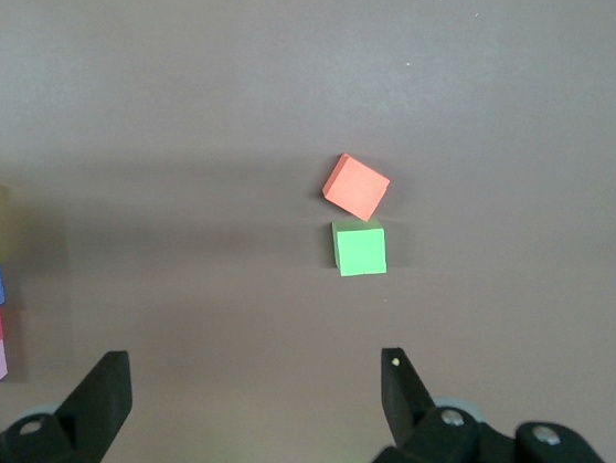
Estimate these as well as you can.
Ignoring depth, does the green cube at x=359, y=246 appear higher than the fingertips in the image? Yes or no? yes
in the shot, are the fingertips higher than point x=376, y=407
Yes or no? yes
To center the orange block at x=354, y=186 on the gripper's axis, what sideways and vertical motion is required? right 99 mm, then up 34 mm
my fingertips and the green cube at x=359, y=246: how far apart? 387 mm
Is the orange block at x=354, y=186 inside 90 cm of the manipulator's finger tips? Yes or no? yes
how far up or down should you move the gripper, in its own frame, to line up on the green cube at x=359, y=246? down 43 mm
